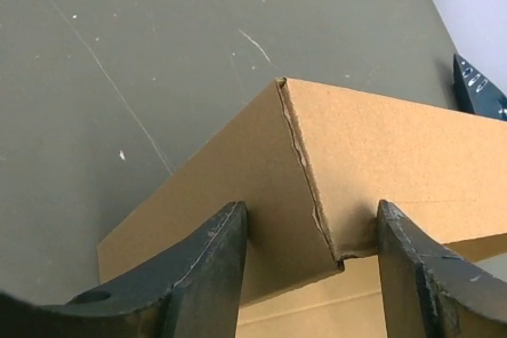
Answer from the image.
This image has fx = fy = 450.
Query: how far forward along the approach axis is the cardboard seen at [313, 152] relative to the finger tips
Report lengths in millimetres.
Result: ~6 millimetres
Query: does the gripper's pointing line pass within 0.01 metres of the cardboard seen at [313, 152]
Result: no
